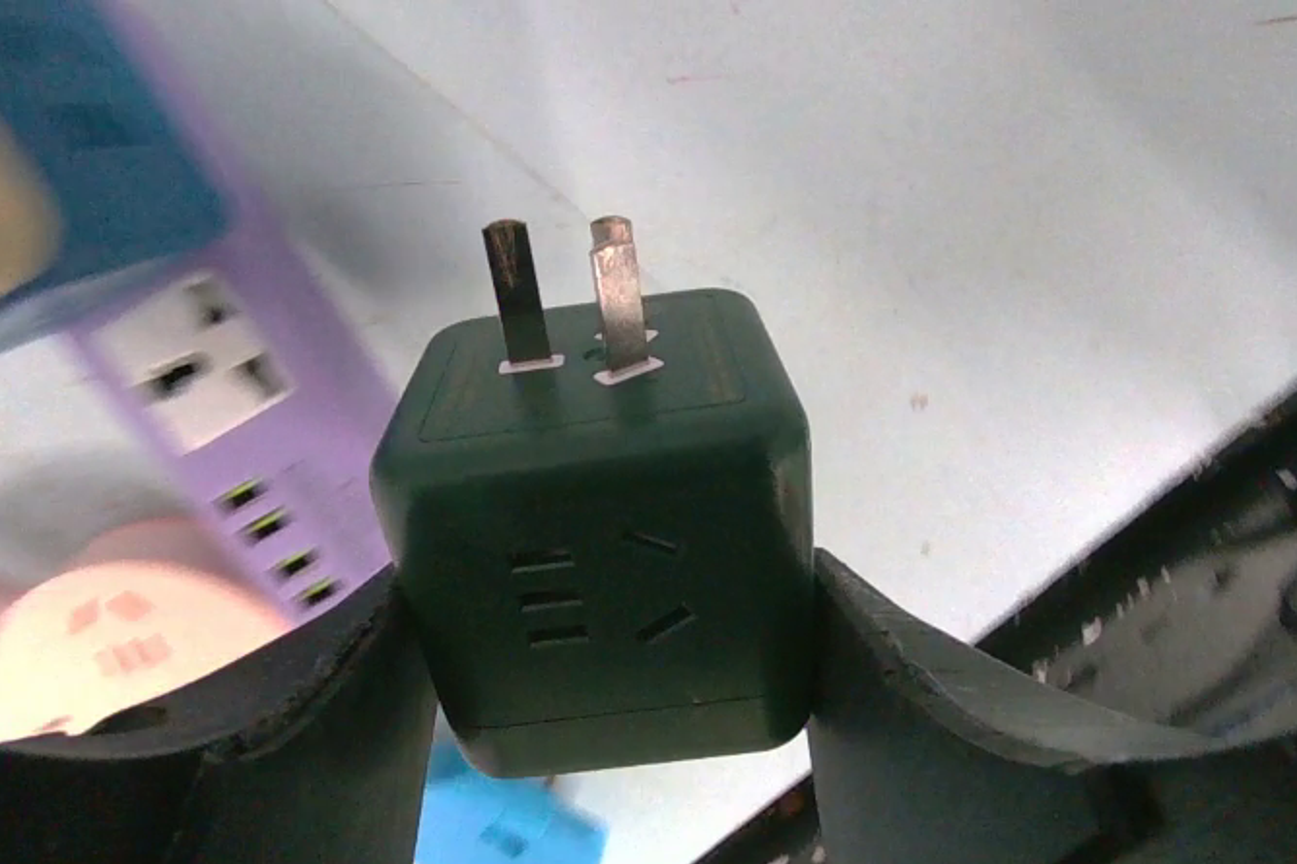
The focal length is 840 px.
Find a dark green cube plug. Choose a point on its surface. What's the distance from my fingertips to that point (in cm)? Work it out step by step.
Where the fingertips would meet: at (625, 567), depth ≈ 14.9 cm
Dark green cube plug: at (589, 474), depth ≈ 9.4 cm
Forward = object depth − fingertip depth = 9.4 − 14.9 = -5.5 cm
Right of the fingertips ≈ -0.3 cm
Down from the fingertips ≈ -1.7 cm
Straight-line distance = √(forward² + right² + down²) = √((-5.5)² + (-0.3)² + (-1.7)²) = 5.8 cm
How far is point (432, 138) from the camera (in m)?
0.203
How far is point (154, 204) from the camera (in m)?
0.155
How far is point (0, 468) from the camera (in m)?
0.236
